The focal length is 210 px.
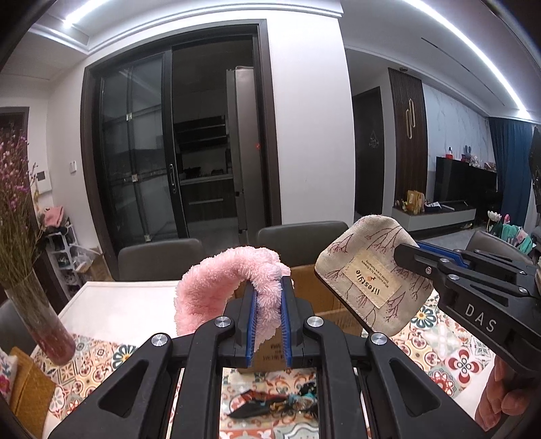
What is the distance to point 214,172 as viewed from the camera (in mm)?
3434

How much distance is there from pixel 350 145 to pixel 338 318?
140.3 centimetres

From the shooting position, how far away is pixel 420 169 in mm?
2250

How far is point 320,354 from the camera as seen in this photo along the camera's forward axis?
6.5 centimetres

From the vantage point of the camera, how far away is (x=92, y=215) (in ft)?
4.15

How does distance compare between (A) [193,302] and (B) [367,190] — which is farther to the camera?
(B) [367,190]

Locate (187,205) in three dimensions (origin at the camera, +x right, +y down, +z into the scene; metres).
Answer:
(-1.347, -0.410, 3.278)

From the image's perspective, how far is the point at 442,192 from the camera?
2288 millimetres

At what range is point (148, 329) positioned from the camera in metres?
0.43

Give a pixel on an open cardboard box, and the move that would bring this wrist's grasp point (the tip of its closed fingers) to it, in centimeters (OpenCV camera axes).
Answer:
(318, 297), offset (11.3, 11.9, 31.2)

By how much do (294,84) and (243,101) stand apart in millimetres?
421

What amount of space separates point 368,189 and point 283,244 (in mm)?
2902

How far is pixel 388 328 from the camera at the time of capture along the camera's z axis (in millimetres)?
125

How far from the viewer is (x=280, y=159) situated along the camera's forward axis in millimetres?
1349

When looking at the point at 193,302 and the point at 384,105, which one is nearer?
the point at 193,302

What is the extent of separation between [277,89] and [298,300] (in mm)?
1451

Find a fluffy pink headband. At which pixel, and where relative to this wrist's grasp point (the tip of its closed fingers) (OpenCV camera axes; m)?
(216, 287), offset (-0.030, -0.001, -0.014)

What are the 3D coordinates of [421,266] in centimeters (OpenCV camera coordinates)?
(10.0, 2.4, 10.7)
